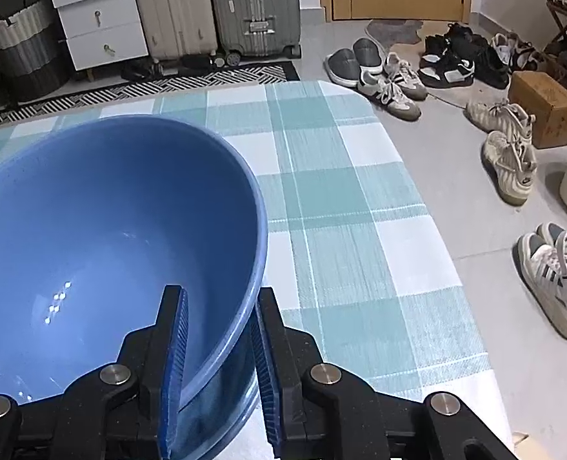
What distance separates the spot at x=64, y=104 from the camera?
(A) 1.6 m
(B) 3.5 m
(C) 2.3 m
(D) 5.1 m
(A) 1.6 m
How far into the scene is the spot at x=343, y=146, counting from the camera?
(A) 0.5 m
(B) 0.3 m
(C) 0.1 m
(A) 0.5 m
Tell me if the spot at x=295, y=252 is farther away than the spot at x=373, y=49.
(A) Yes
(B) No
(B) No
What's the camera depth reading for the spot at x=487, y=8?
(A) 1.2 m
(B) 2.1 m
(B) 2.1 m
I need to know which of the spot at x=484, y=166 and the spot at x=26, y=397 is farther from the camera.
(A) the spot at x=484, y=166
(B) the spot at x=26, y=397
(A) the spot at x=484, y=166
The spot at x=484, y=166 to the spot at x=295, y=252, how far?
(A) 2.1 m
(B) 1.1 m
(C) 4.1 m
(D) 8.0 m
(B) 1.1 m
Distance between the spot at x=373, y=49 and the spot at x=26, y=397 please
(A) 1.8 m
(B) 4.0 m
(A) 1.8 m
